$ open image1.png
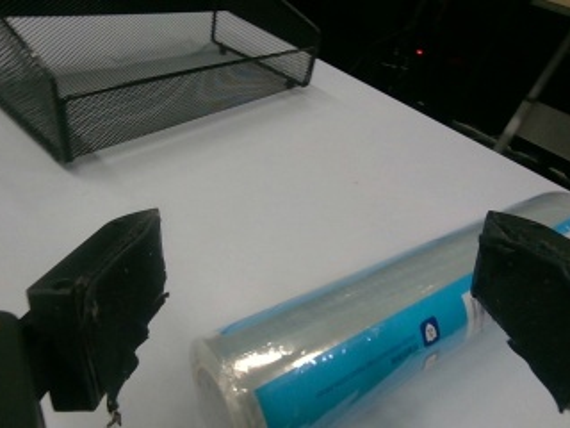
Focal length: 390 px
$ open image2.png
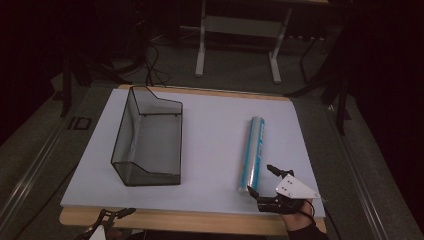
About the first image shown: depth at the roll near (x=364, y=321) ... 16.7 cm
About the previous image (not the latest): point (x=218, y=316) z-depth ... 22.1 cm
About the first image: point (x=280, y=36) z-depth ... 47.6 cm
